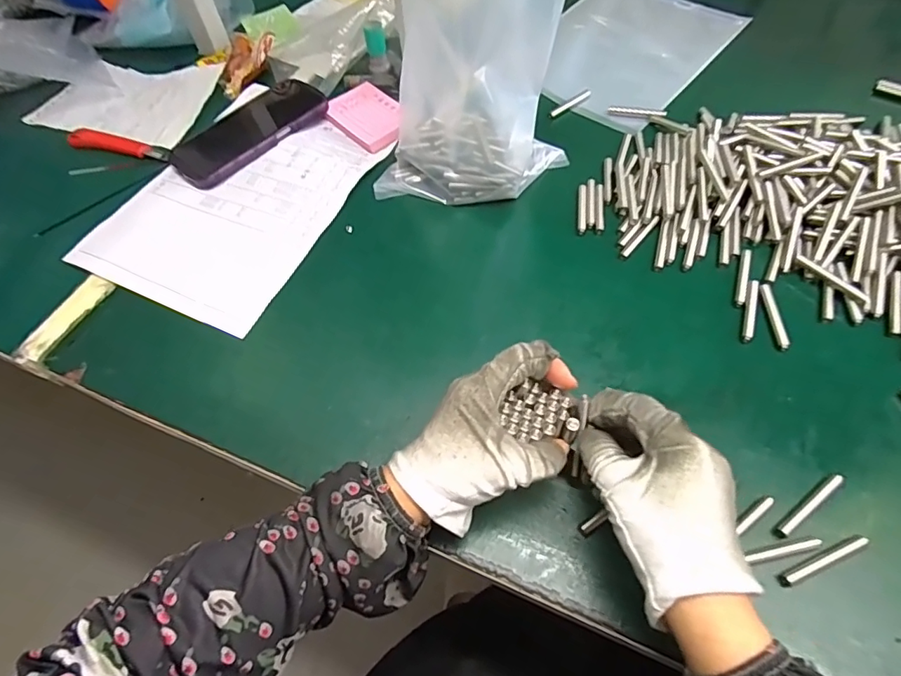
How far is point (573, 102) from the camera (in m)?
0.551
